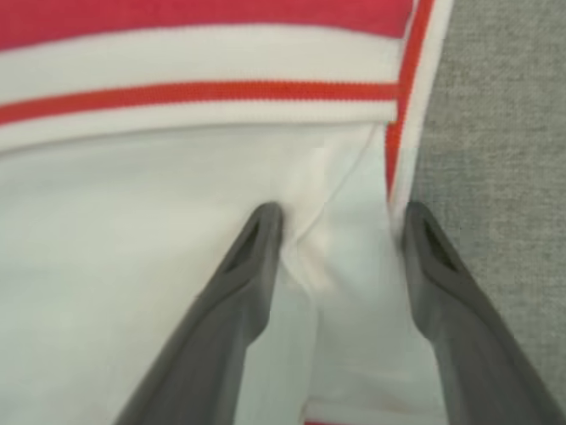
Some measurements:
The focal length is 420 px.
How far apart, point to point, are pixel x=342, y=210 and pixel x=291, y=94? Answer in centimeters.
Answer:
2.9
How far apart, point to point, are pixel x=550, y=349 and pixel x=337, y=127? Answer in centimeters.
Answer:
7.3
How far apart, point to point, are pixel x=358, y=292 and pixel x=458, y=222? Answer in centimeters.
Answer:
2.8
From the camera, how far is pixel x=342, y=210? Answer in centimeters.
Answer:
9.7
Could you estimate how far pixel x=358, y=292 is from the camera? Answer in centimeters.
Answer:
9.9
